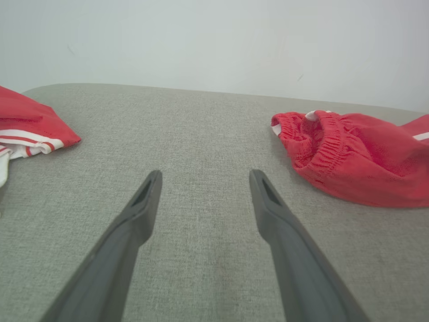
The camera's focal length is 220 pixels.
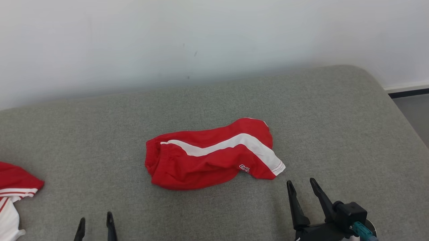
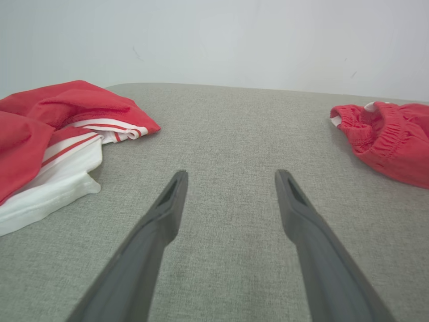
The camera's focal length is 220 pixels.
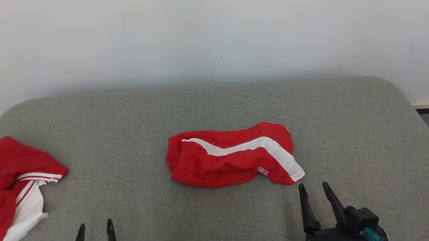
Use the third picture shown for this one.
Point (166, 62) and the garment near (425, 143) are 64 cm apart.
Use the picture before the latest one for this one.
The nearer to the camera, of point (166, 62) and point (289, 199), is point (289, 199).
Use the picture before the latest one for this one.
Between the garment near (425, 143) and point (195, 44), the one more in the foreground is the garment near (425, 143).
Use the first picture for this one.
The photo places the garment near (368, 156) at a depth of 19 cm.
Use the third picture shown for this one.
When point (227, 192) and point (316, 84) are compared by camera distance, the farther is point (316, 84).
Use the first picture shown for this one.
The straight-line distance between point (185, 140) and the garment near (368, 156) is 19 cm.
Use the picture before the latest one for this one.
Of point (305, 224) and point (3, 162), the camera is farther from point (3, 162).
